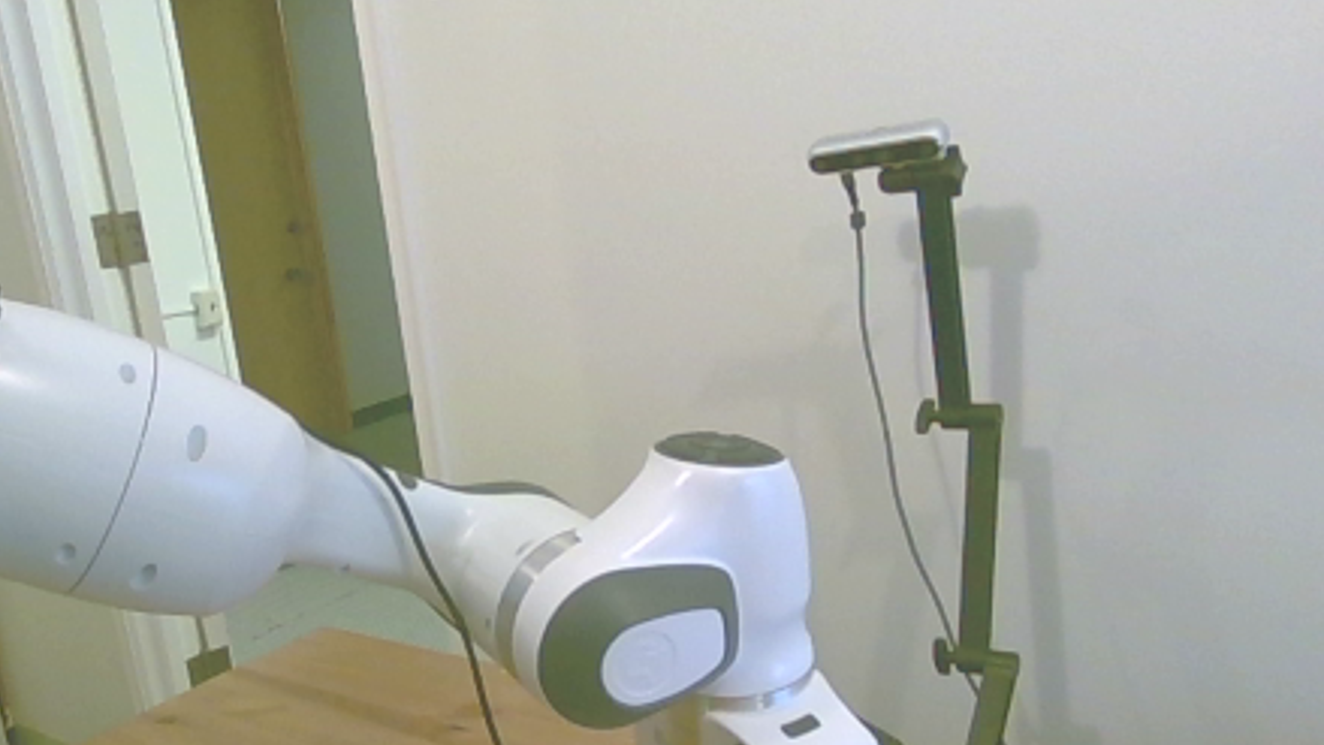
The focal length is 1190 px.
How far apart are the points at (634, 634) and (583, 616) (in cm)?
2.6
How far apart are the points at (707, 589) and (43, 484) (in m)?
0.308
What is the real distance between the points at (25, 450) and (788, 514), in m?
0.365
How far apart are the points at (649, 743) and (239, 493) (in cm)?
39.2
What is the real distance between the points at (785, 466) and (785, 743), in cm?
14.3
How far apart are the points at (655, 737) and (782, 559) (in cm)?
19.2
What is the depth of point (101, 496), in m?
0.439
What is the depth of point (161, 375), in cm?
45.8
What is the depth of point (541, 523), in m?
0.628
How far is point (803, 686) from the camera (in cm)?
63.9
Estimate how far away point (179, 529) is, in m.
0.451
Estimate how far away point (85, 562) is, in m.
0.462
